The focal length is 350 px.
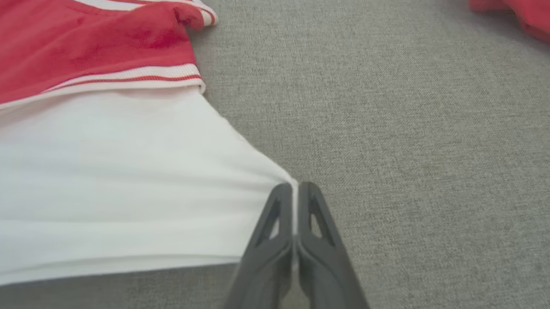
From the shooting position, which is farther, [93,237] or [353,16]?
[353,16]

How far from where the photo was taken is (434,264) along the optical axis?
124 millimetres

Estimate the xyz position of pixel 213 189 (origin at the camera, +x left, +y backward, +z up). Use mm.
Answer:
(24, -140, -14)

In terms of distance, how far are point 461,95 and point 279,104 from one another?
9.6 centimetres

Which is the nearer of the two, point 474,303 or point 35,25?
point 474,303

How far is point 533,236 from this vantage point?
0.129 meters

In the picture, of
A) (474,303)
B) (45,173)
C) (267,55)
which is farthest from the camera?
(267,55)

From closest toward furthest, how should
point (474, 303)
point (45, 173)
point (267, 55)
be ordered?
point (474, 303)
point (45, 173)
point (267, 55)

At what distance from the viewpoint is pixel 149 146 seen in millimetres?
151

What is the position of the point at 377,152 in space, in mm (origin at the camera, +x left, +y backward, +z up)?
(-47, -157, 1)

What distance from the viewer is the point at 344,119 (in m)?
0.169

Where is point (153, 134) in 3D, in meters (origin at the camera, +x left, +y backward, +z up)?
(0.051, -0.155, 0.008)

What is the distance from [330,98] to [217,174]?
72 mm

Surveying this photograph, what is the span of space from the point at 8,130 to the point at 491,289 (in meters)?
0.203

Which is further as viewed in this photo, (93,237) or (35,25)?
(35,25)

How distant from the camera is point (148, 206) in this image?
0.458 feet

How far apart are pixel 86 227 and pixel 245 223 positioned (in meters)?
0.059

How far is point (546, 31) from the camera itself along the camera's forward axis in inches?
7.87

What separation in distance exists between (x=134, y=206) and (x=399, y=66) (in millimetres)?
152

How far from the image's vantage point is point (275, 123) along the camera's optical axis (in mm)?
167

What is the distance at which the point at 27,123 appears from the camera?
15.8cm

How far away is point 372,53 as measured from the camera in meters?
0.202

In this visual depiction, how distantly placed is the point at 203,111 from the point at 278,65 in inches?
2.07
